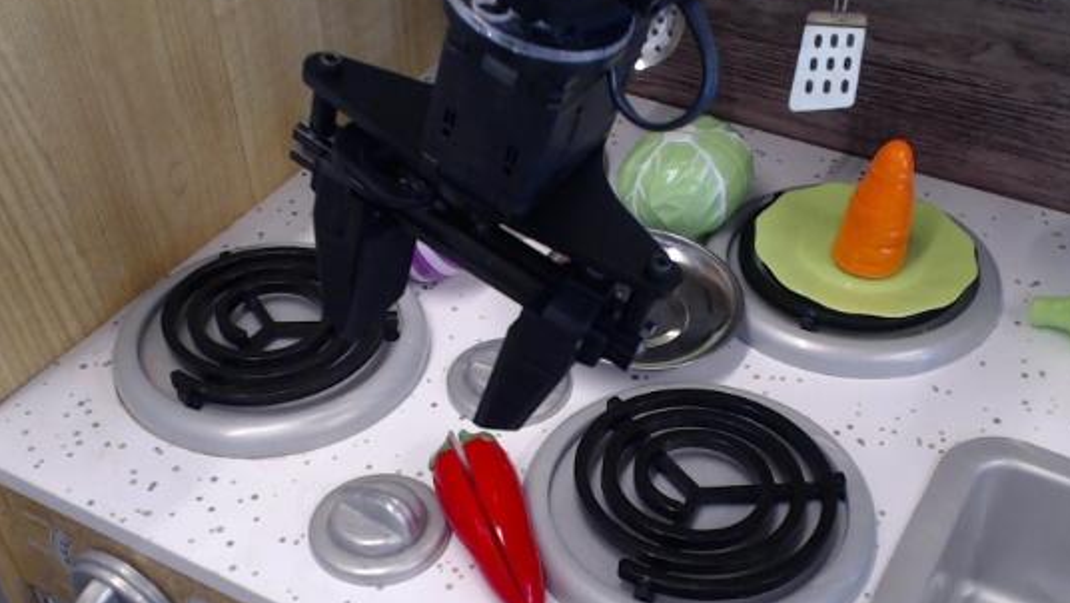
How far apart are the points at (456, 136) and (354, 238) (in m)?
0.046
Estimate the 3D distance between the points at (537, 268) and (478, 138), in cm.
3.8
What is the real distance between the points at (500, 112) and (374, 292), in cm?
9.1
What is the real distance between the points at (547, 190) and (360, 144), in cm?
4.7
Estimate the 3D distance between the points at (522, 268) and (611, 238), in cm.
2.5
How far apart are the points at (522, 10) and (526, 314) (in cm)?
7.1
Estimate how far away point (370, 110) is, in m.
0.280
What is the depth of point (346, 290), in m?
0.314
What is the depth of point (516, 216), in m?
0.272
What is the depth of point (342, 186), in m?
0.287
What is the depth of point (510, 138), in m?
0.259
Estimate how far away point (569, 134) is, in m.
0.270
